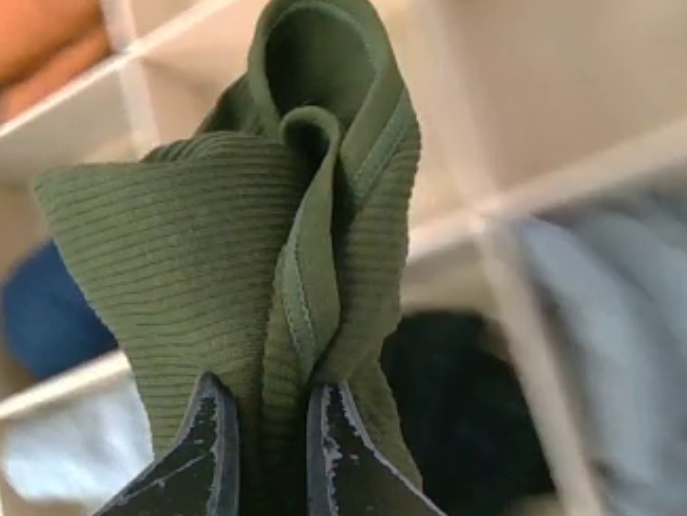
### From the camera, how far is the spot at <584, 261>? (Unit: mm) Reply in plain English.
The estimated depth of the spot at <584, 261> from the camera is 231 mm.

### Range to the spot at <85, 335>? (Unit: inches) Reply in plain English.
The distance between the lens and the spot at <85, 335> is 12.1 in.

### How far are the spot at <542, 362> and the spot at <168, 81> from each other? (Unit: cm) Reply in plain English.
The spot at <168, 81> lies at a distance from the spot at <542, 362> of about 18.1 cm.

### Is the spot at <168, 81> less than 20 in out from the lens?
yes

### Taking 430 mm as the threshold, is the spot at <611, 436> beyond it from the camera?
no

